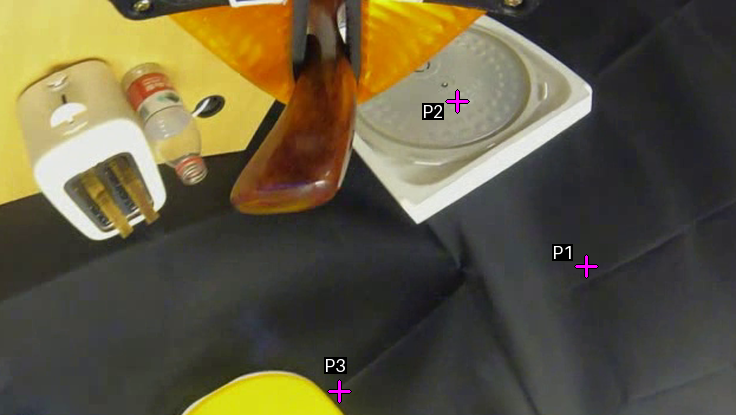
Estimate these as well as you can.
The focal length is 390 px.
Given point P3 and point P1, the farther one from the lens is point P1.
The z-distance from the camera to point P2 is 36.9 centimetres.
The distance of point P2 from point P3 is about 54.0 centimetres.
